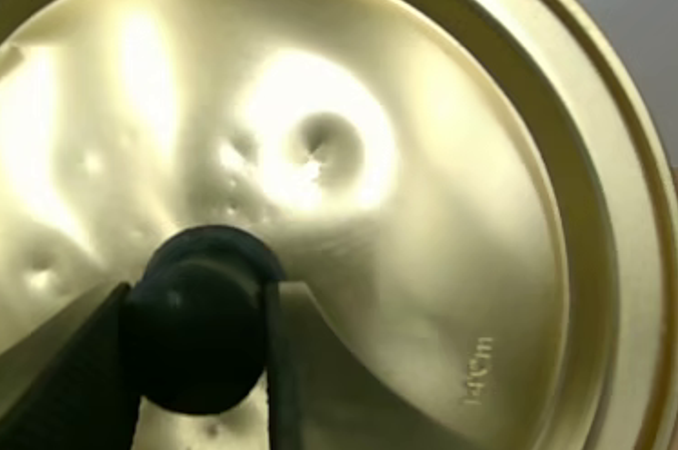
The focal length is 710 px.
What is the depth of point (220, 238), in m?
0.134
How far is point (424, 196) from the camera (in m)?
0.149
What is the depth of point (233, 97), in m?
0.151
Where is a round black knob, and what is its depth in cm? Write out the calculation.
Position in the image: (200, 307)
Edge pixels: (181, 414), (212, 226)
Size in the image = sqrt((212 - 181)^2 + (414 - 226)^2) = 191 px
Real size: about 3.4 cm
Depth = focal length * real size / size in the image = 710 * 3.4 / 191 = 12.6 cm
